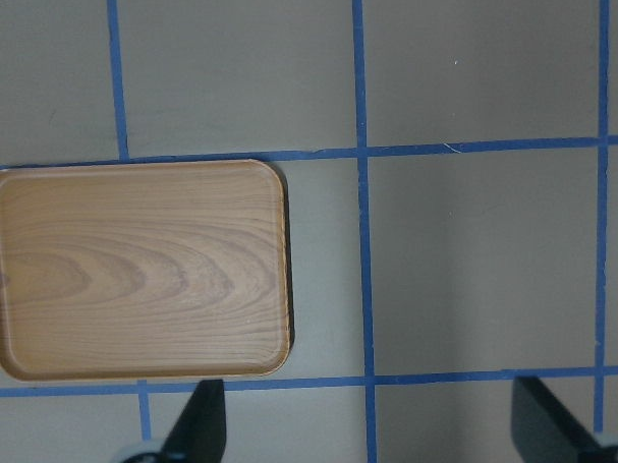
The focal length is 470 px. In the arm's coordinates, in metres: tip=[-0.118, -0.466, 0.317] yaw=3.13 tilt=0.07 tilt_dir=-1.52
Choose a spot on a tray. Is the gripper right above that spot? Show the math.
Tray: at (144, 270)
Where the gripper would land: (344, 260)
Gap right in the picture ≈ -0.210 m
Gap up in the picture ≈ -0.005 m
Picture right, in the arm's axes = (cos(yaw), sin(yaw)) = (cos(3.13), sin(3.13)) = (-1.000, 0.012)
Picture up, in the arm's axes = (-sin(yaw), cos(yaw)) = (-0.012, -1.000)
Move = gap right * picture right + gap up * picture up = -0.210 * (-1.000, 0.012) + (-0.005) * (-0.012, -1.000) = (0.210, 0.002) m
New position = tip + move = (-0.118, -0.466) + (0.210, 0.002) = (0.092, -0.464) m
Length of the move = sqrt(0.210^2 + 0.002^2) = 0.210 m
Lined up (within 0.02 m)? 0.210 >= 0.02, so no
